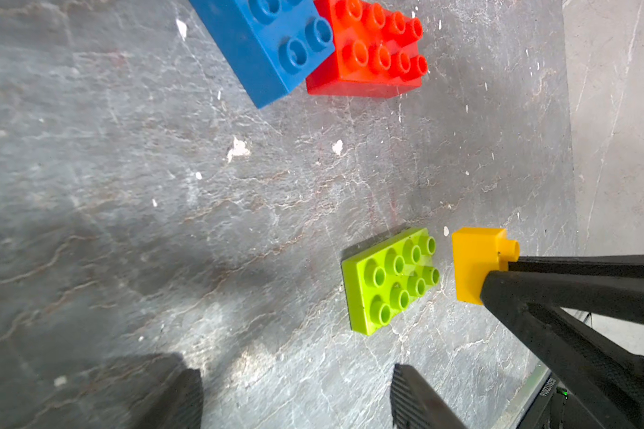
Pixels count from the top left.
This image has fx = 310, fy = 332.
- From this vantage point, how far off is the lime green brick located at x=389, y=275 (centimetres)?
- about 14.5 centimetres
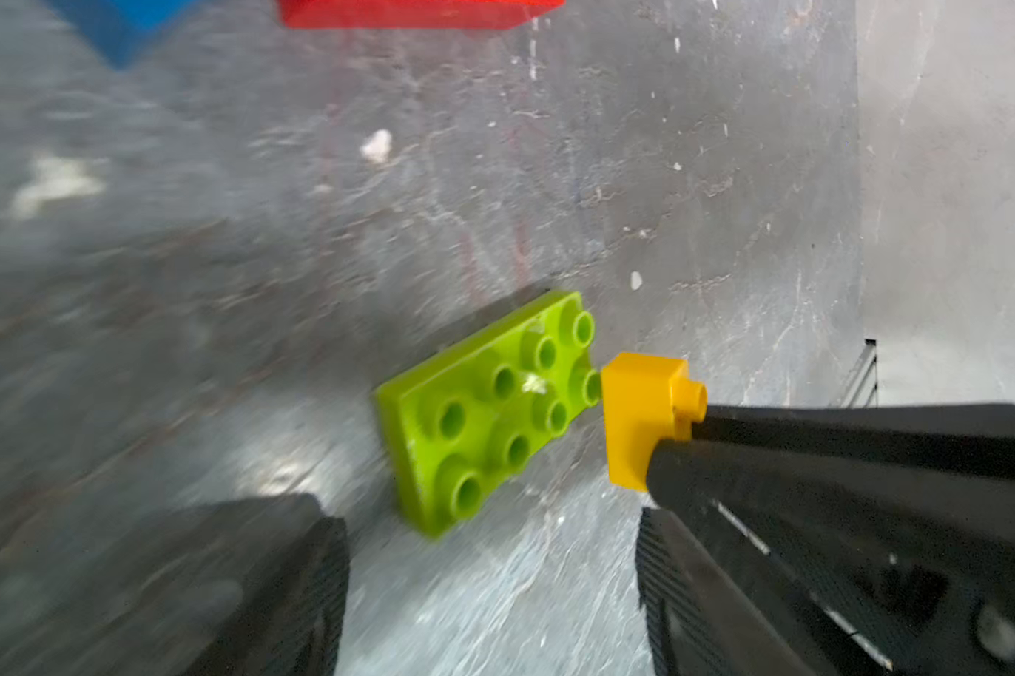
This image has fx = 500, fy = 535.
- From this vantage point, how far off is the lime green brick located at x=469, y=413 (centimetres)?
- about 10.7 centimetres
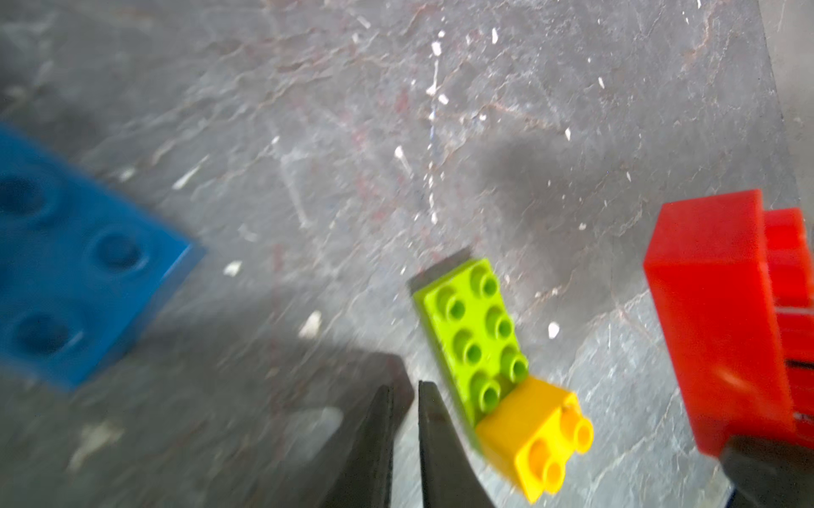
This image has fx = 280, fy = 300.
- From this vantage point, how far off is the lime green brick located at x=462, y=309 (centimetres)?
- about 9.9 centimetres
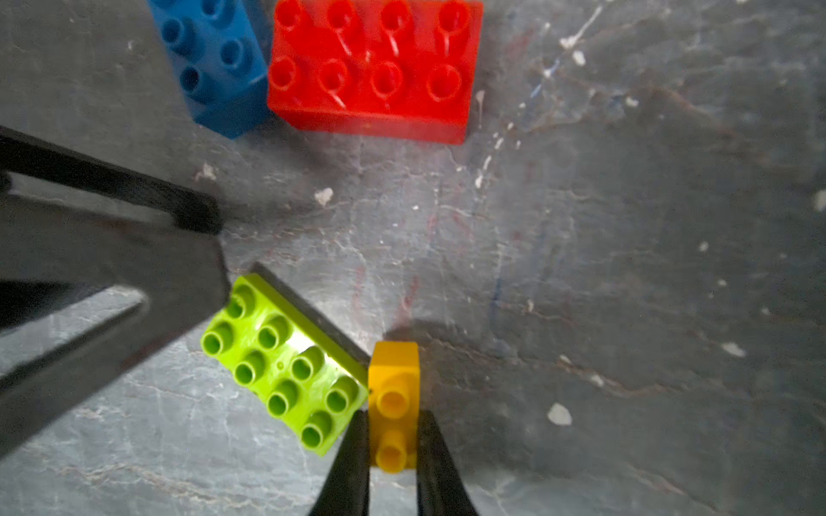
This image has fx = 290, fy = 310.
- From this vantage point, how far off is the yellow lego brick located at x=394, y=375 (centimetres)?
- about 8.5 centimetres
